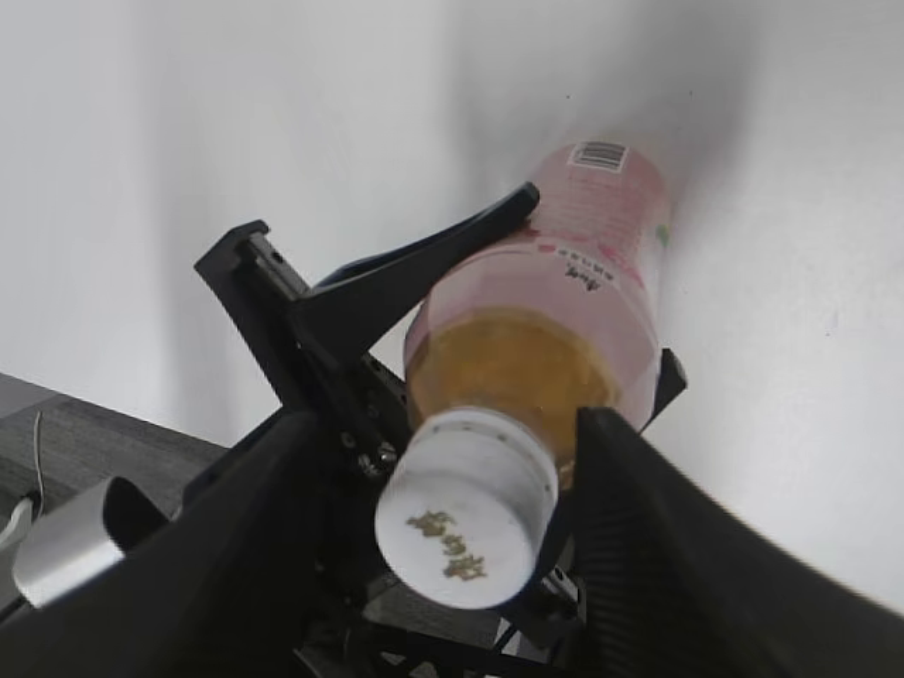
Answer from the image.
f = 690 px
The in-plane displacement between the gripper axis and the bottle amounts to 20 mm right and 7 mm up.
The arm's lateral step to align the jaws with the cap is 3 mm right.
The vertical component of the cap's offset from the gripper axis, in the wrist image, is 2 mm down.
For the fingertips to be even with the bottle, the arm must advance 36 mm.
